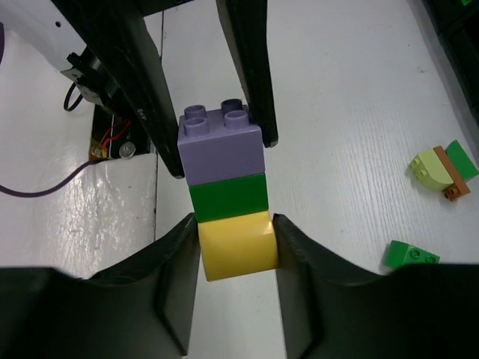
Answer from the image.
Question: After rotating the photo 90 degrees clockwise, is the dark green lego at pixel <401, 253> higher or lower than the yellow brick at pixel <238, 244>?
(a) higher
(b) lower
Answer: b

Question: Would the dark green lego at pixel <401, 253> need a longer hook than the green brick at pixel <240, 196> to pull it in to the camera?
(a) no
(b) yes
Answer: b

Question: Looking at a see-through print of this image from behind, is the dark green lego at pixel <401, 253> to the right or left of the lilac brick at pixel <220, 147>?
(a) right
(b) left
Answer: b

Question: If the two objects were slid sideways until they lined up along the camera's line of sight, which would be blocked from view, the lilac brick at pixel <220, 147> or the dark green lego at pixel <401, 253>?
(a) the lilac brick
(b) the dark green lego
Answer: b

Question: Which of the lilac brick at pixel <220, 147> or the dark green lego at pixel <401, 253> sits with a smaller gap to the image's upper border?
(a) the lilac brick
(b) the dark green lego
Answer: a

